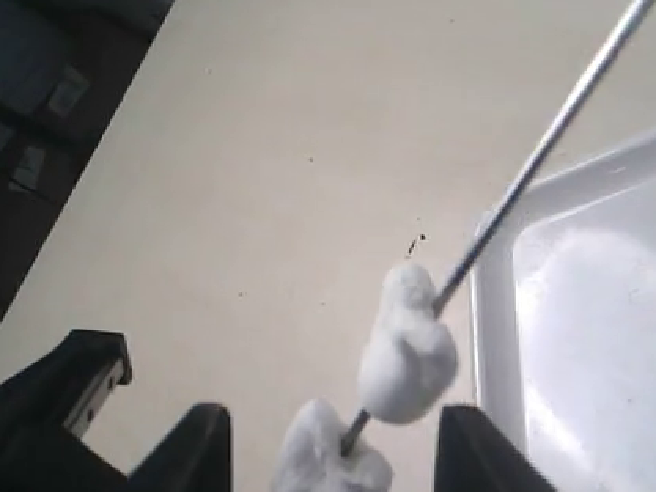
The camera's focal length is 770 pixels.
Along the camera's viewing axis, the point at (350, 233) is 18.9 inches out.
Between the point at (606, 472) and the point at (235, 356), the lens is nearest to the point at (606, 472).
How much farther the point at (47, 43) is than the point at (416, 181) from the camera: 59.4 inches.
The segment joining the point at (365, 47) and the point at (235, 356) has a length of 9.3 inches.
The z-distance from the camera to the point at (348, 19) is 23.2 inches.
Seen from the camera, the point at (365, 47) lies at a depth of 21.9 inches.
